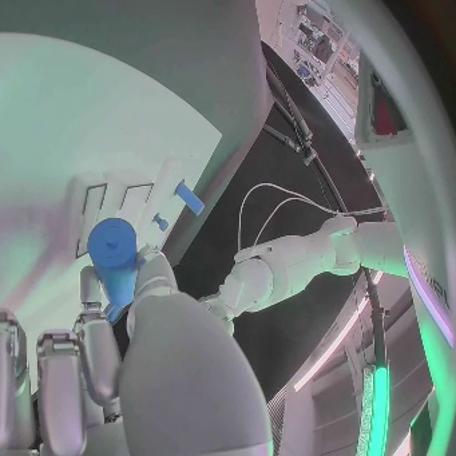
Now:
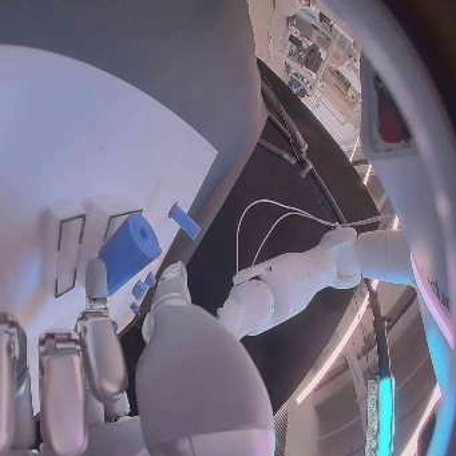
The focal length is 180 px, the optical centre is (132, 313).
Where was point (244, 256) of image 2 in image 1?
[246, 235]
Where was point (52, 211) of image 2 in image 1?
[80, 179]
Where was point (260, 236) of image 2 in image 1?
[262, 218]
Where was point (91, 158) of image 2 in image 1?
[113, 136]
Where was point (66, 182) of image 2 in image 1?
[92, 155]
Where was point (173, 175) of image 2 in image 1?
[180, 155]
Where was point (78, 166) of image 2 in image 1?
[102, 142]
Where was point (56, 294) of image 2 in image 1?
[77, 255]
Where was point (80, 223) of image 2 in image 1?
[102, 191]
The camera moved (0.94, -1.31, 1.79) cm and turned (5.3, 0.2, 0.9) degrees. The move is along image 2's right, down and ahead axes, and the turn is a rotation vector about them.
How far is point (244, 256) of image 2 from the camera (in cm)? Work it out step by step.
Same point in image 1: (246, 235)
Lens distortion: too large to triangulate
Depth ≈ 61.7 cm
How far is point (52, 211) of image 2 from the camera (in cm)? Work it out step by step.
Same point in image 1: (80, 179)
Lens distortion: too large to triangulate
Depth ≈ 8.9 cm
